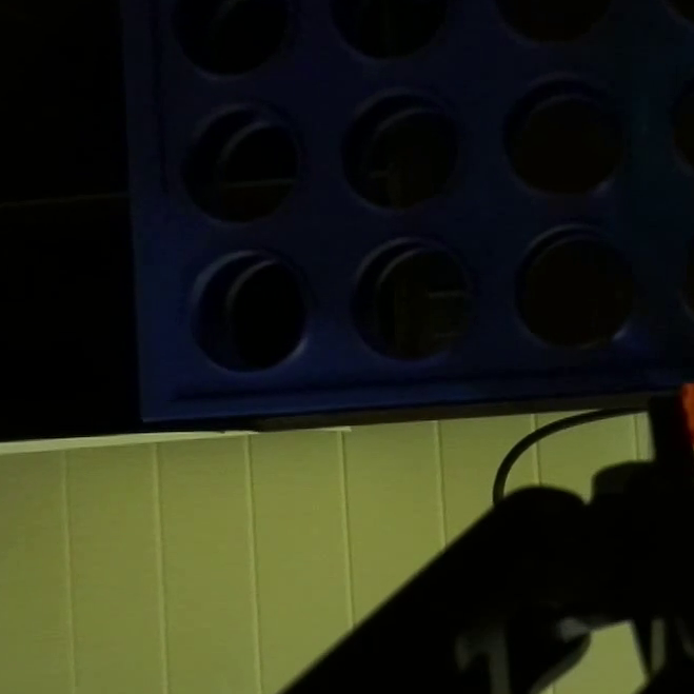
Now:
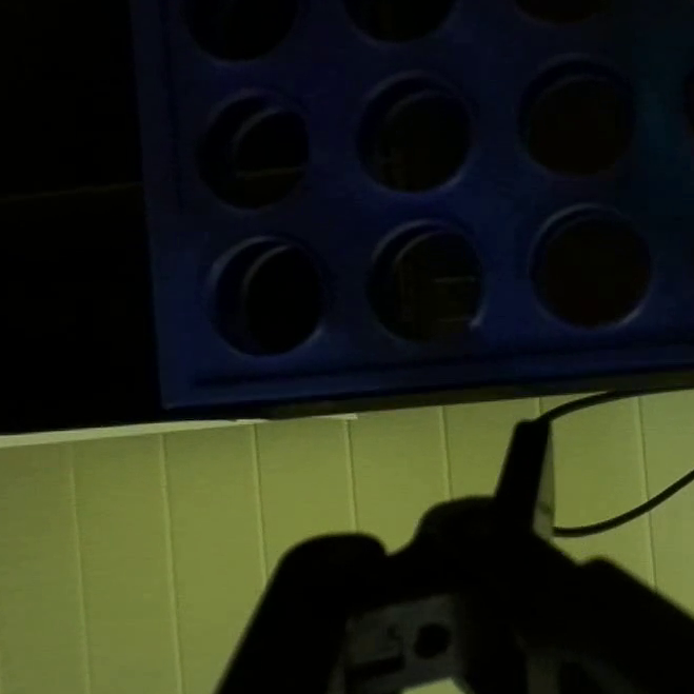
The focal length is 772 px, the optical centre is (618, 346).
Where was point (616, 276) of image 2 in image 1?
[601, 296]
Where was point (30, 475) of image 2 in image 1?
[22, 481]
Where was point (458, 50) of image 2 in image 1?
[447, 68]
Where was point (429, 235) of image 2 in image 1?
[414, 252]
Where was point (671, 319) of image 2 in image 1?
[655, 341]
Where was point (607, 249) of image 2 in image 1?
[592, 269]
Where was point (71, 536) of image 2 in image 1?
[61, 544]
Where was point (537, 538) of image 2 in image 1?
on the gripper
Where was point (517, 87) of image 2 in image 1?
[505, 106]
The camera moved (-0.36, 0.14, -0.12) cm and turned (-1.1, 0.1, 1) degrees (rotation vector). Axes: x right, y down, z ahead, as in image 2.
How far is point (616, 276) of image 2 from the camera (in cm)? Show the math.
Same point in image 1: (601, 296)
Lens distortion: small
Corrected for the turn = (601, 296) rotated by (1.1, -0.1, -1) degrees = (599, 281)
Parallax in x = 599 - 616 = -17 px
Pixels from centre = 599 - 618 = -19 px
Depth = (focal length * move right - pixels from centre * move ahead) / parallax = (772 * (-0.36) - (-19) * (-0.12)) / (-17) = (-277.92 - 2.28) / (-17) = -280.2 / (-17) = 16.5 cm
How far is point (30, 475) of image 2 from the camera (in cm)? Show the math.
Same point in image 1: (22, 481)
Lens distortion: small
Corrected for the turn = (22, 481) rotated by (1.1, -0.1, -1) degrees = (24, 476)
Parallax in x = 24 - 30 = -6 px, too small to triangulate
Depth: about 67.9 cm
